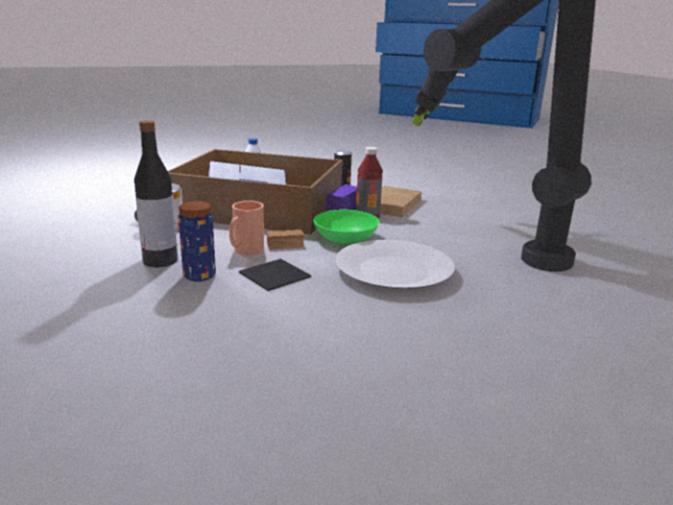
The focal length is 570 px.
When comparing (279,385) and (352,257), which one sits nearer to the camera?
(279,385)

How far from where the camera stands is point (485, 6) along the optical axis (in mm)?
1189

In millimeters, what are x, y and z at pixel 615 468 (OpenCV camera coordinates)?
(344, 267, 715)

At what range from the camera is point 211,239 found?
114.2cm

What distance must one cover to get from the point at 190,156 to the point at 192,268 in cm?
110.9

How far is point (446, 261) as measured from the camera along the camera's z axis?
124.3 centimetres

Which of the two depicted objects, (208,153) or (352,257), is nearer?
(352,257)

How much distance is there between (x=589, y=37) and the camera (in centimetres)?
112.5

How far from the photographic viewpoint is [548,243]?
49.64 inches

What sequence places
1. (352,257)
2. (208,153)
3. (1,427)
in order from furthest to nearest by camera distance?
(208,153) > (352,257) > (1,427)

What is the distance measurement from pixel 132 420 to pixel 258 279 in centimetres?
45.2

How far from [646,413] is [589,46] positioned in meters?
0.70

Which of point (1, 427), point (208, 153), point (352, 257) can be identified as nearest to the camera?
point (1, 427)

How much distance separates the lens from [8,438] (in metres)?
0.72

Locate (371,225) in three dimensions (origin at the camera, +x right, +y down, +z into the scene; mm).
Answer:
(85, -67, 1421)

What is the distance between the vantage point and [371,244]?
132.4 cm

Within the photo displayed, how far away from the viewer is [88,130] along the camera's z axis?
254.1 centimetres

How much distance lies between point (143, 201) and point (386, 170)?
105.3cm

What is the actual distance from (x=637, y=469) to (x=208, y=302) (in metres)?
0.73

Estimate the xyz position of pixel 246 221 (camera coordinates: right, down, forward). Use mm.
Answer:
(-199, -69, 1261)

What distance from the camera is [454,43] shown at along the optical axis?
1.20m

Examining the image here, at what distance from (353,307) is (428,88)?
0.58 meters
